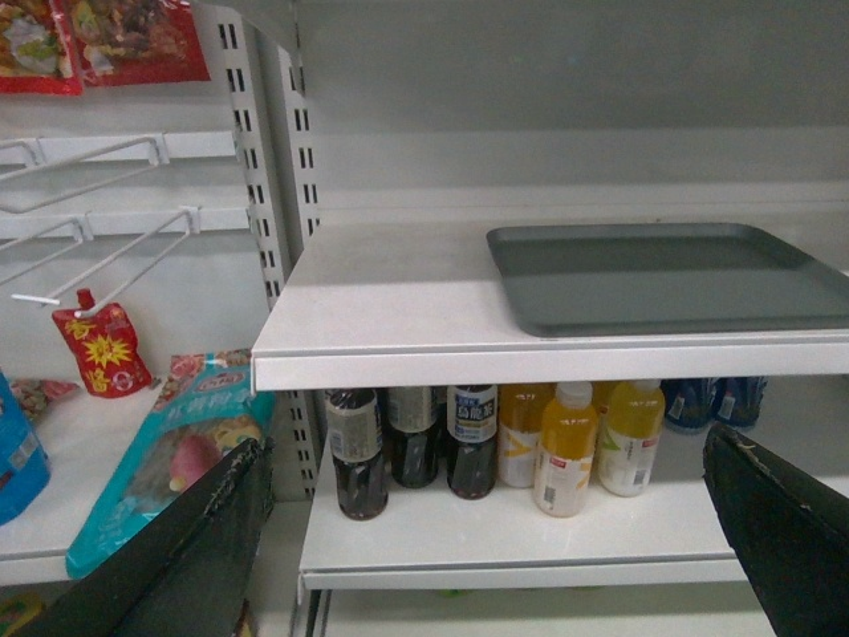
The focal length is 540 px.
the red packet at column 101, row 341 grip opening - 91 mm
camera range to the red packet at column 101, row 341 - 780 mm
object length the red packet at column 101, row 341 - 131 mm
